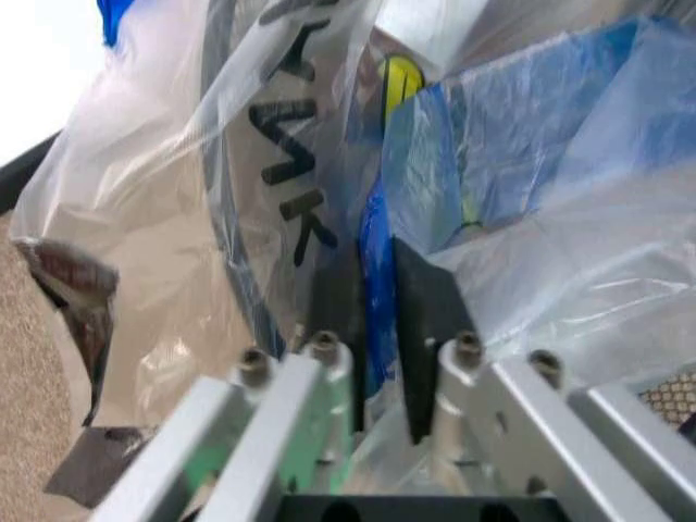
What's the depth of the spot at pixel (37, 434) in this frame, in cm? About 41.8cm.
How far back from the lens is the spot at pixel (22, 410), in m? About 0.421m.
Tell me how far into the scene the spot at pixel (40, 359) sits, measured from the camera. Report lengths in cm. About 43.3cm.
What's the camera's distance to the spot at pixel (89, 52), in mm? About 390mm.
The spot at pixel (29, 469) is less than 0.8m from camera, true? Yep.
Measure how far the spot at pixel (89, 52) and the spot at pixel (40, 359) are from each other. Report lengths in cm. About 28.4cm.
